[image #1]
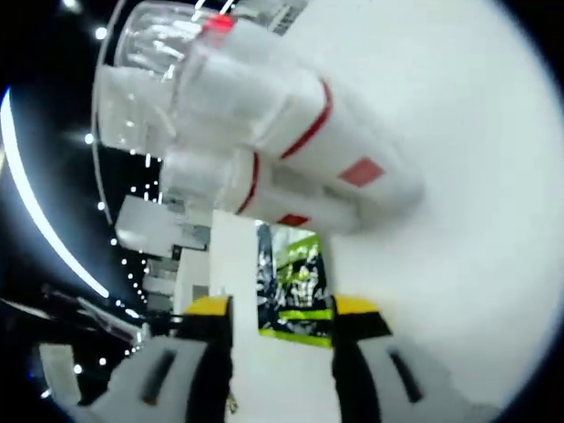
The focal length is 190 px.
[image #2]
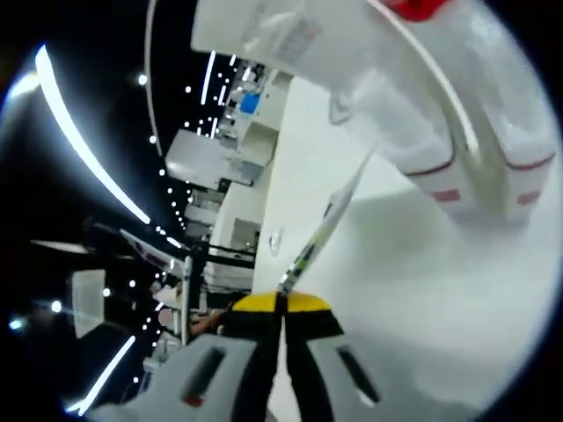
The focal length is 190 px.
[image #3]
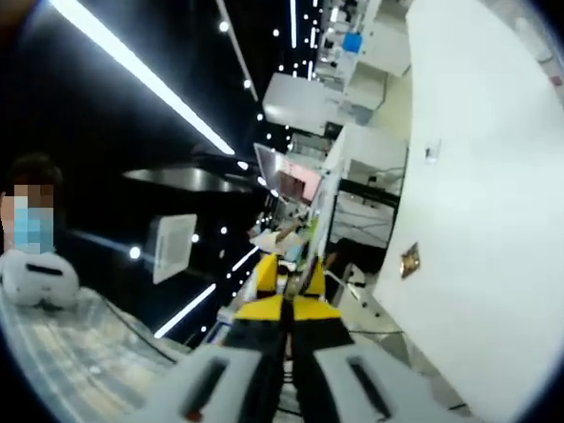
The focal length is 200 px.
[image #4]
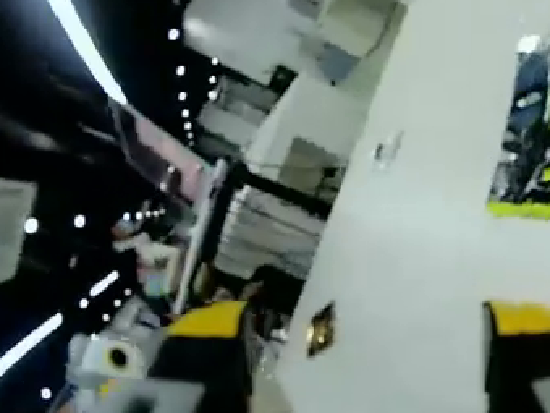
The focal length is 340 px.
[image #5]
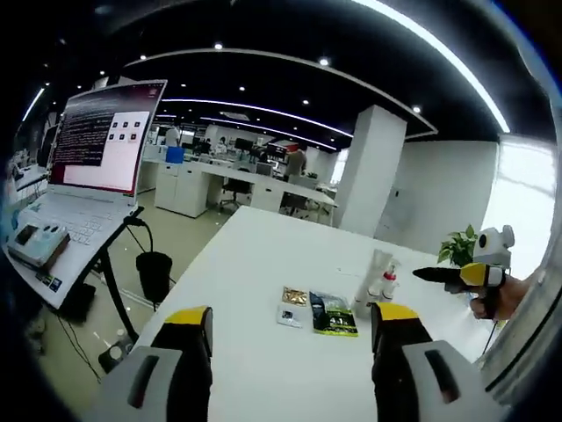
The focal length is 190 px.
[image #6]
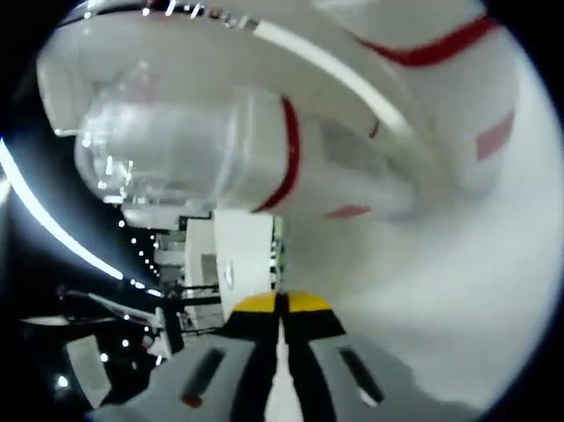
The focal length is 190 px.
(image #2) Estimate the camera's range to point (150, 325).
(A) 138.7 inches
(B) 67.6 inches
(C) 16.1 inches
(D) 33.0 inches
(A)
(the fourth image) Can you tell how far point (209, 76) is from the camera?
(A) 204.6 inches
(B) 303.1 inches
(A)
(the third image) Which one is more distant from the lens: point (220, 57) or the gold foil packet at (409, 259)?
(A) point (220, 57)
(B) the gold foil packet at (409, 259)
(A)
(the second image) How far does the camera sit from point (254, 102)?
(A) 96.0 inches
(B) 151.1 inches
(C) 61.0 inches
(A)
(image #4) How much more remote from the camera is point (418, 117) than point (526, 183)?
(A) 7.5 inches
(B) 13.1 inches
(A)
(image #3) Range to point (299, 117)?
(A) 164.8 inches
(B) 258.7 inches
(A)
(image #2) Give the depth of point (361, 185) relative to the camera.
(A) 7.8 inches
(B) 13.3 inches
(A)
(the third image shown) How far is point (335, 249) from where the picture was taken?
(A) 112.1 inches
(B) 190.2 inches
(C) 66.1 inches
(C)
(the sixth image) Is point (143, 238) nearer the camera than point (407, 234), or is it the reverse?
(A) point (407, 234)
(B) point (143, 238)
(A)
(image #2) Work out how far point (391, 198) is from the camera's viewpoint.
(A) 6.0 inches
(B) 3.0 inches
(A)
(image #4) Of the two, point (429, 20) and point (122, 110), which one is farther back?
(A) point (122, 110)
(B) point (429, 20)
(A)
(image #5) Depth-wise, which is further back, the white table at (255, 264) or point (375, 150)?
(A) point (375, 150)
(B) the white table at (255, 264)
(A)
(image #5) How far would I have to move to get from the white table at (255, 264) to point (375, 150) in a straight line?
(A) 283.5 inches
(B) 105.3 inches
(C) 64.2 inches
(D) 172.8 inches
(B)
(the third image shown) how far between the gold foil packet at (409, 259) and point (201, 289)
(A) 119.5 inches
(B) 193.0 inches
(B)
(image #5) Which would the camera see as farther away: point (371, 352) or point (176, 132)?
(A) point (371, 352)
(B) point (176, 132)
(B)
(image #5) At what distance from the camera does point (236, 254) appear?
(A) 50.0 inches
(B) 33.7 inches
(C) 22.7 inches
(C)
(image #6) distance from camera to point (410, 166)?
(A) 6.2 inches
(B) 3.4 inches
(B)
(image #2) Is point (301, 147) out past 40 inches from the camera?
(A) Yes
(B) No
(B)
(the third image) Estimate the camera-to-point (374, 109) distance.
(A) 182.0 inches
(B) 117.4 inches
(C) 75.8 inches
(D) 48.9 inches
(B)
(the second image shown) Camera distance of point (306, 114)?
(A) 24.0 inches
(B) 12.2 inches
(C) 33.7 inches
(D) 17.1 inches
(D)
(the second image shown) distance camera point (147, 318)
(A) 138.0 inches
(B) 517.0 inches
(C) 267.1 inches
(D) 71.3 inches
(A)
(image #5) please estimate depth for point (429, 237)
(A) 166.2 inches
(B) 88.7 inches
(B)
